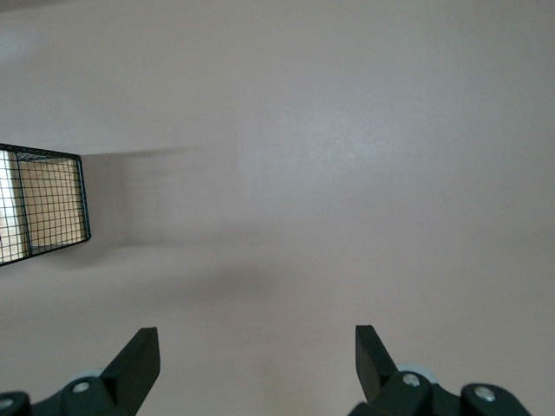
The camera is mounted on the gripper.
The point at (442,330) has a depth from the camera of 24.2 in.
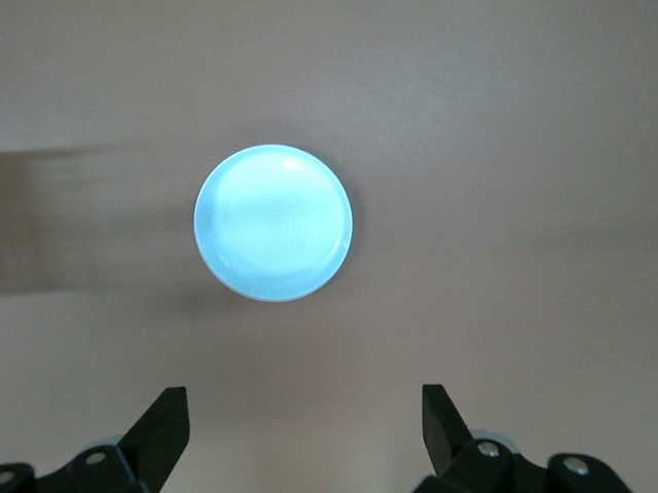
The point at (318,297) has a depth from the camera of 19.7 in.
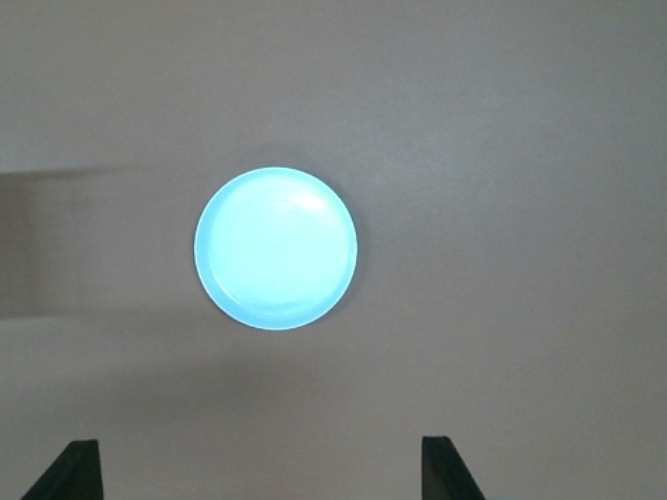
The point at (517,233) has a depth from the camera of 25.0 in.
